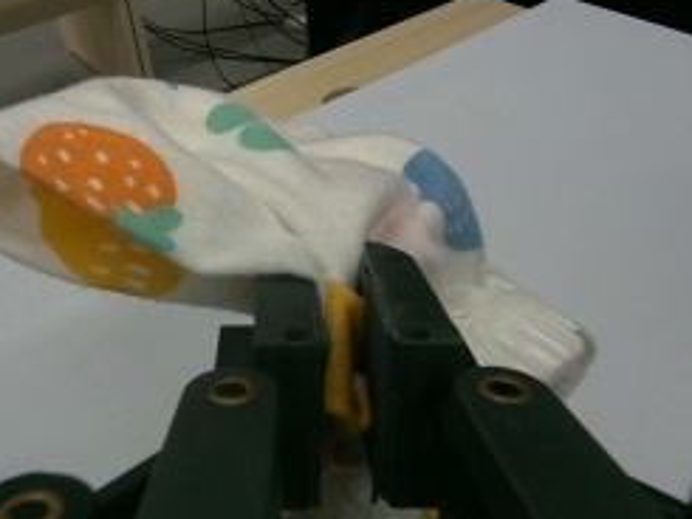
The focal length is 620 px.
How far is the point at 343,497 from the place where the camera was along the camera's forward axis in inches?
3.68

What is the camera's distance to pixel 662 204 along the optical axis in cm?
39.0

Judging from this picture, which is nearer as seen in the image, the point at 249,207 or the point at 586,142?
the point at 249,207

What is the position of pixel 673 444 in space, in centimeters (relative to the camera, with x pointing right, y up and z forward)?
(13.6, -7.8, 27.3)

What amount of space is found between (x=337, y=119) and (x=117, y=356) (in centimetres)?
25.1

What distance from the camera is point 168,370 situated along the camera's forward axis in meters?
0.294

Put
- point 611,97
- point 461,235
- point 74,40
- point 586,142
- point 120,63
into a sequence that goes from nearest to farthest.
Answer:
point 461,235, point 586,142, point 611,97, point 120,63, point 74,40

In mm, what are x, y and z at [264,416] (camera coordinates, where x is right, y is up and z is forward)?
(-9, -17, 66)

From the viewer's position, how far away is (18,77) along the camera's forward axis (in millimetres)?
2000

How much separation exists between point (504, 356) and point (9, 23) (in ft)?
5.758

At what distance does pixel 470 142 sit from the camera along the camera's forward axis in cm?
44.2

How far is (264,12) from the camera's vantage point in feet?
6.925

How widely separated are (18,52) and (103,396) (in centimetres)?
232.4

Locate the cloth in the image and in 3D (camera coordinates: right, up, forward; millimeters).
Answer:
(221, 204), at (-21, 9, 100)

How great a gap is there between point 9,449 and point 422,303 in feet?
0.818

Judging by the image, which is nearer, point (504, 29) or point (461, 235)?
point (461, 235)

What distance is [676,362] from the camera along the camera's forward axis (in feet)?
1.001

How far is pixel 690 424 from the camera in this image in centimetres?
28.0
